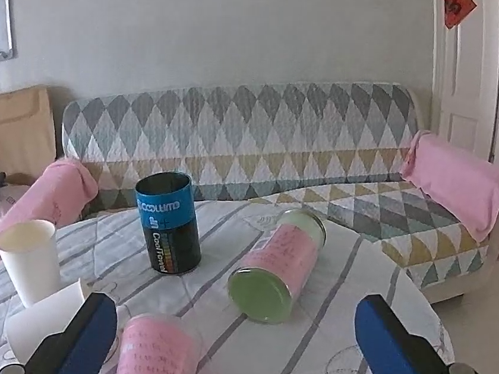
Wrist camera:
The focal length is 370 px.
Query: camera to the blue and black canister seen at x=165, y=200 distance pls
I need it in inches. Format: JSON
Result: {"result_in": 15.1}
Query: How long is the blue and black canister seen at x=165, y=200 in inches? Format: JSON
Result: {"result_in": 4.8}
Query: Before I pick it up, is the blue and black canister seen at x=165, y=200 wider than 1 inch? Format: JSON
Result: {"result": true}
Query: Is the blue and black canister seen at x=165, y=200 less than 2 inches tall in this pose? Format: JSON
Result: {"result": false}
